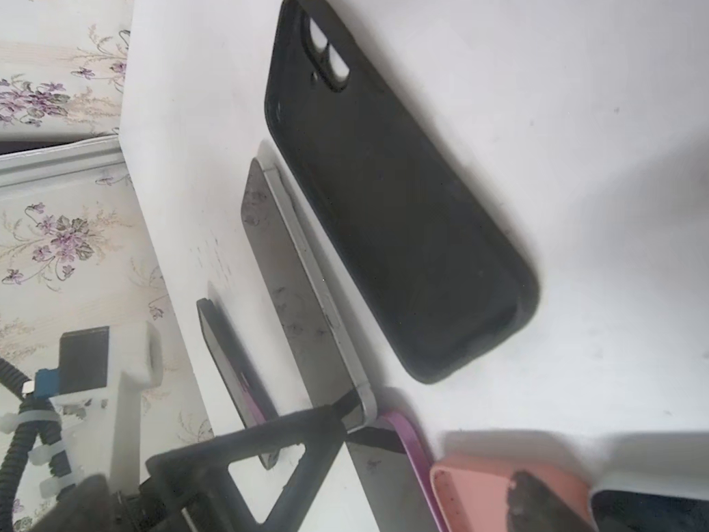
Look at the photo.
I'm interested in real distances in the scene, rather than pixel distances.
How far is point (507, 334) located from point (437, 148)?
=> 62mm
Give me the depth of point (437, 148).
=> 162mm
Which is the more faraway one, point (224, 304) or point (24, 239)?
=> point (24, 239)
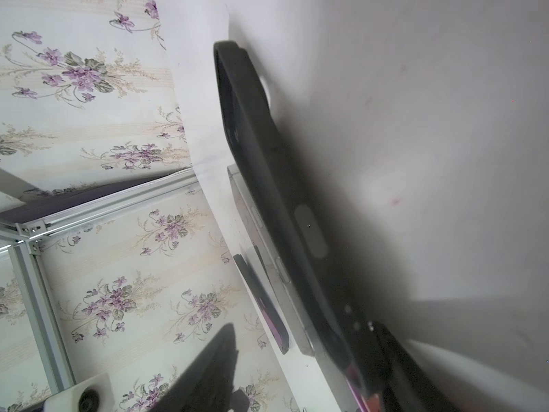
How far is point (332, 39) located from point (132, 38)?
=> 374mm
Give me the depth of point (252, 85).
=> 99mm
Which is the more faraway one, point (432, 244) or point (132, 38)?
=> point (132, 38)
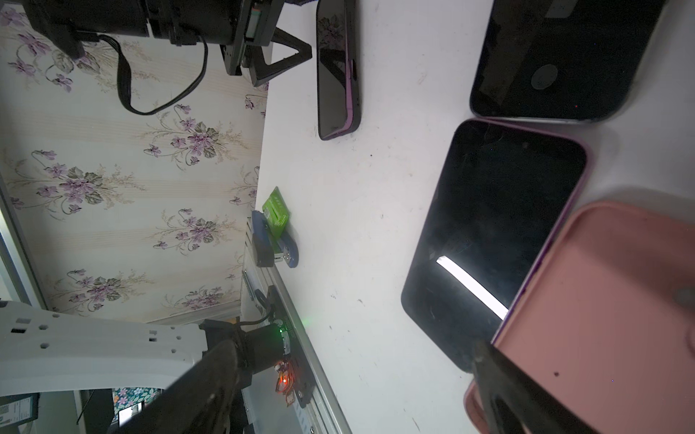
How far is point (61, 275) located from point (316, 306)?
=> 542mm
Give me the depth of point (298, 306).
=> 402mm
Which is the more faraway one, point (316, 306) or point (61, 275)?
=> point (61, 275)
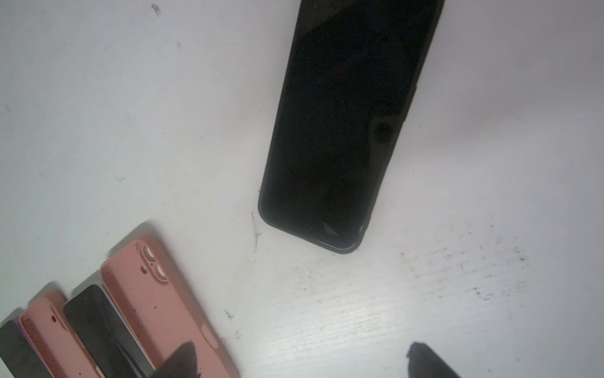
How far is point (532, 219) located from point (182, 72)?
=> 235mm
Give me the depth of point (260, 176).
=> 188mm
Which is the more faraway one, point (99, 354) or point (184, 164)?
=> point (99, 354)
